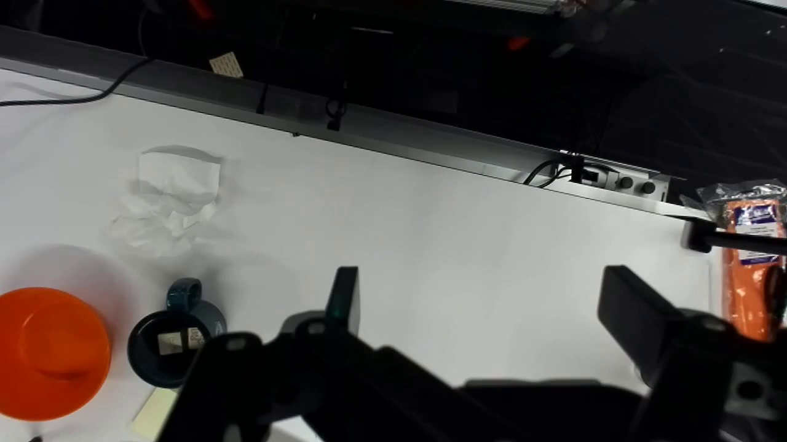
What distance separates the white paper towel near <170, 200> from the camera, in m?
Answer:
0.647
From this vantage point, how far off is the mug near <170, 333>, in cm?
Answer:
57.2
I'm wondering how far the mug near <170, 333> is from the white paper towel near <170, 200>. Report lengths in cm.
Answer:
19.2
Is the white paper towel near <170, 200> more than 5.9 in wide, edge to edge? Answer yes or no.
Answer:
No.
